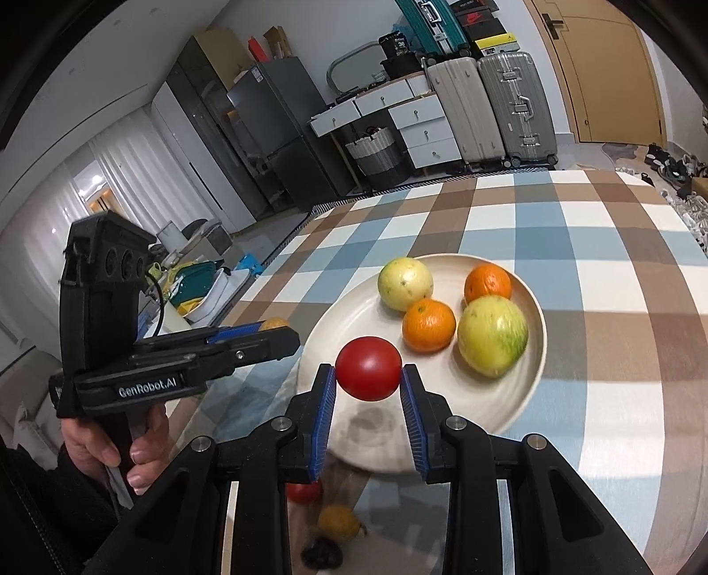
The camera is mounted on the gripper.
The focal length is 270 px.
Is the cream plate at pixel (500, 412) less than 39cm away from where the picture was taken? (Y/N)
Y.
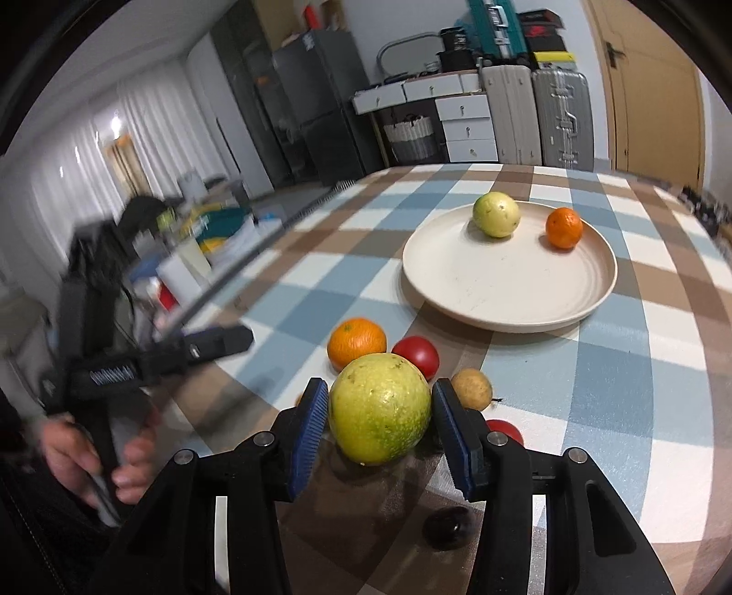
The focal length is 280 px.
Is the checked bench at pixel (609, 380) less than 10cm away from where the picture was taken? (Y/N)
N.
